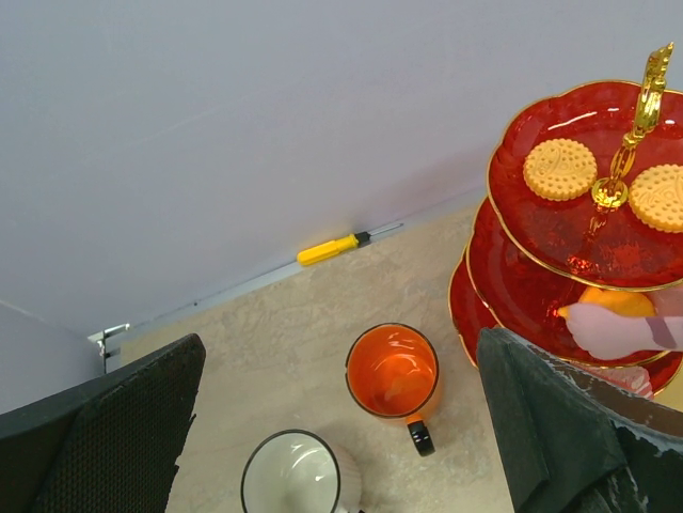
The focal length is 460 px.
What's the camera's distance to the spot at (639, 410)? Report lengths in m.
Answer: ~0.075 metres
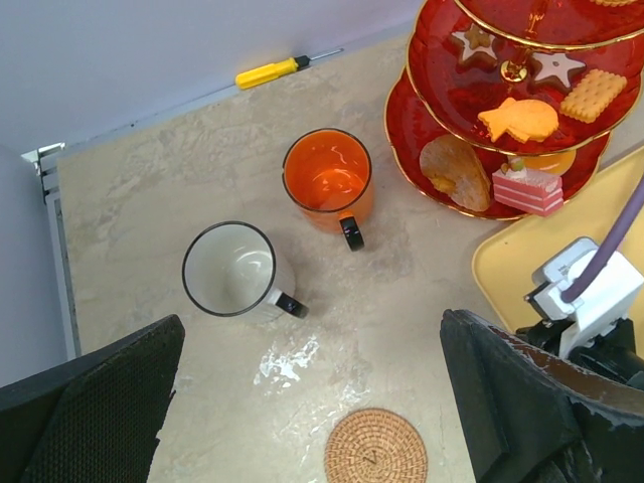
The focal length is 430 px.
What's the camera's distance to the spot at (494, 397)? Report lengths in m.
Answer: ~0.101 metres
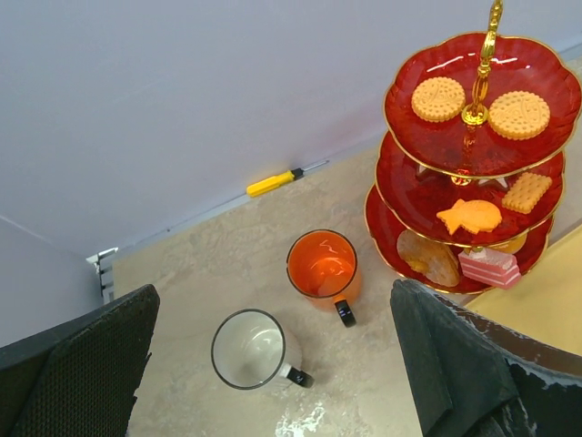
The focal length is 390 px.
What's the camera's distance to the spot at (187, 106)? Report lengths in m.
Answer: ~0.511 metres
